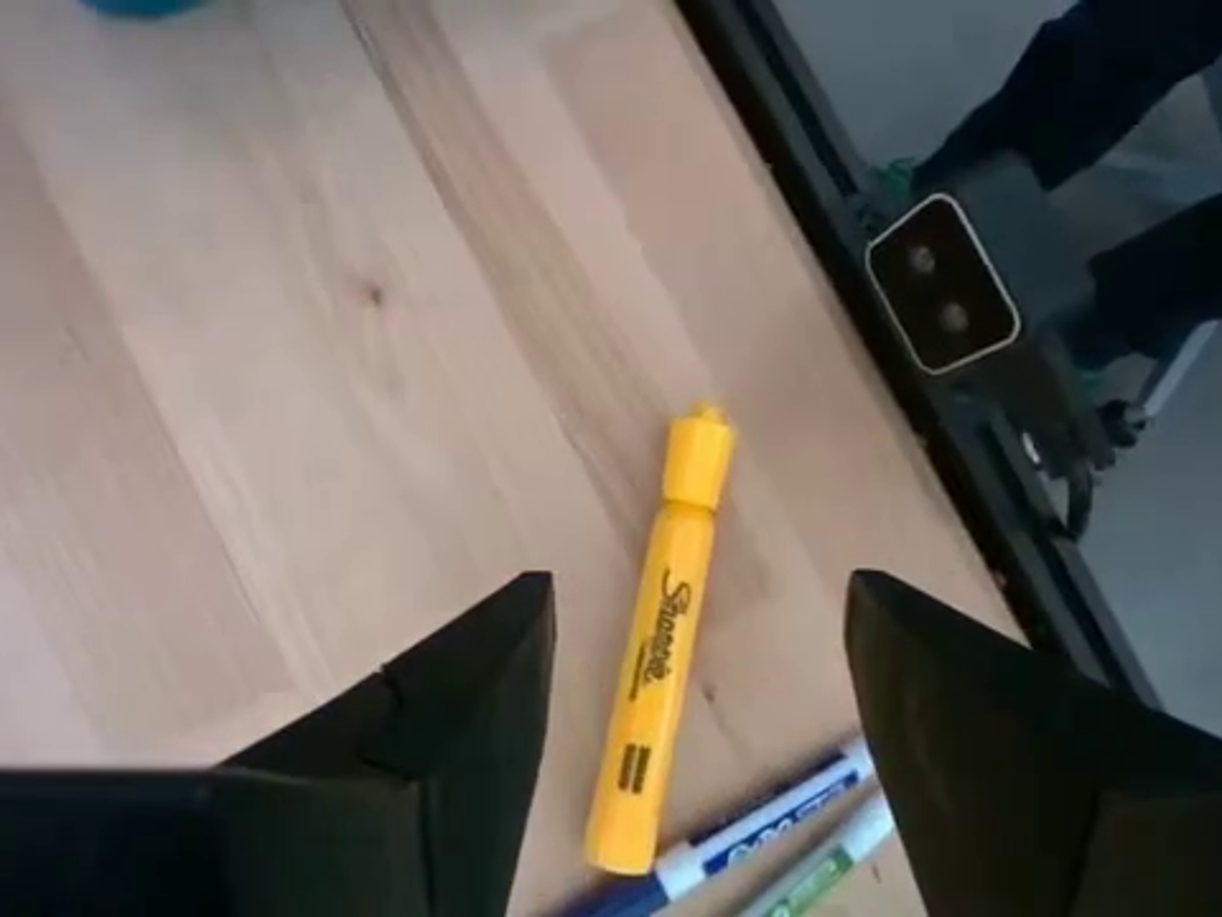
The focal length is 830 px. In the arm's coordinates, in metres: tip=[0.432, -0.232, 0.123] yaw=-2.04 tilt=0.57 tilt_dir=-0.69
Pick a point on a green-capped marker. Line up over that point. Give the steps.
Green-capped marker: at (815, 874)
Where the gripper would land: (609, 626)
Gap right in the image ≈ 0.057 m
Gap up in the image ≈ -0.066 m
Image right, in the arm's axes = (cos(yaw), sin(yaw)) = (cos(-2.04), sin(-2.04)) = (-0.452, -0.892)
Image up, in the arm's axes = (-sin(yaw), cos(yaw)) = (0.892, -0.452)
Move = gap right × image right + gap up × image up = 0.057 × (-0.452, -0.892) + (-0.066) × (0.892, -0.452) = (-0.085, -0.021) m
New position = tip + move = (0.432, -0.232) + (-0.085, -0.021) = (0.347, -0.253) m
Length of the move = √((-0.085)² + (-0.021)²) = 0.088 m
Already lined up (within 0.02 m)? 0.088 ≥ 0.02, so no
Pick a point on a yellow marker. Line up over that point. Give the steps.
Yellow marker: at (665, 645)
Where the gripper would land: (609, 626)
Gap right in the image ≈ 0.014 m
Gap up in the image ≈ -0.005 m
Image right, in the arm's axes = (cos(yaw), sin(yaw)) = (cos(-2.04), sin(-2.04)) = (-0.452, -0.892)
Image up, in the arm's axes = (-sin(yaw), cos(yaw)) = (0.892, -0.452)
Move = gap right × image right + gap up × image up = 0.014 × (-0.452, -0.892) + (-0.005) × (0.892, -0.452) = (-0.011, -0.010) m
New position = tip + move = (0.432, -0.232) + (-0.011, -0.010) = (0.421, -0.242) m
Length of the move = √((-0.011)² + (-0.010)²) = 0.015 m
Already lined up (within 0.02 m)? 0.015 < 0.02, so yes
